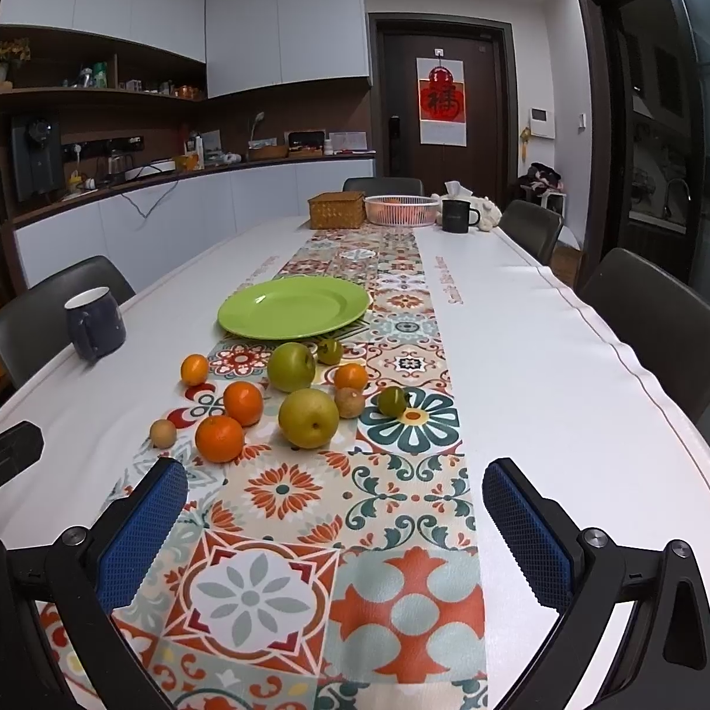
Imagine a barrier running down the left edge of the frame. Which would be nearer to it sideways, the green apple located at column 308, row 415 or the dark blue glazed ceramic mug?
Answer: The dark blue glazed ceramic mug
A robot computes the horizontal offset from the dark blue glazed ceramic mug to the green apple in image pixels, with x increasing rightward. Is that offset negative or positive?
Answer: Positive
